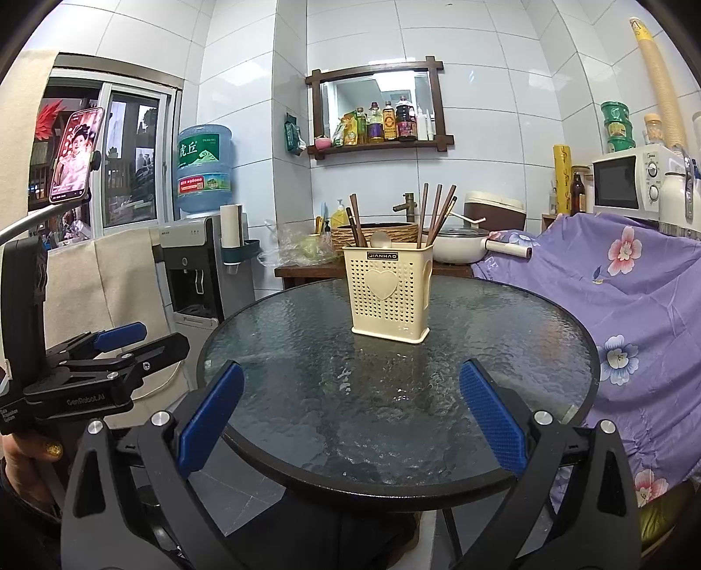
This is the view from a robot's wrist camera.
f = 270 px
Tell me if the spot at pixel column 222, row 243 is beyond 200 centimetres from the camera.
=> No.
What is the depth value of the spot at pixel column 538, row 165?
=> About 108.2 centimetres from the camera.
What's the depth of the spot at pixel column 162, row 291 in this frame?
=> The spot at pixel column 162, row 291 sits about 102.5 centimetres away.
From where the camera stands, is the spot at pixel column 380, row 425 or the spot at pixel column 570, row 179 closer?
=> It looks like the spot at pixel column 380, row 425 is nearer.
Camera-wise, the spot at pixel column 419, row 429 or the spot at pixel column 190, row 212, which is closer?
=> That's the spot at pixel column 419, row 429.
